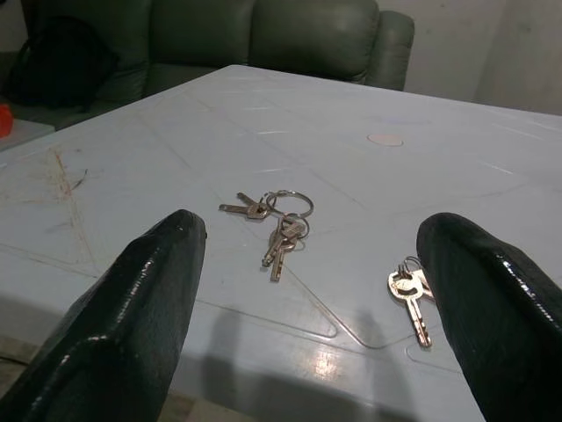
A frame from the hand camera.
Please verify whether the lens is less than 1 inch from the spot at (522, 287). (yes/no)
No.
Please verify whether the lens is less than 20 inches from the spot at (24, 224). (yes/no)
Yes.
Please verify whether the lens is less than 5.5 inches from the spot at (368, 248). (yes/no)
No.
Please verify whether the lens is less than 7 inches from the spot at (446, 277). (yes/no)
Yes.
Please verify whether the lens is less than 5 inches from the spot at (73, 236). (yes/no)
No.
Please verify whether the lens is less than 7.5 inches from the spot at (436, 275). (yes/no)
Yes.
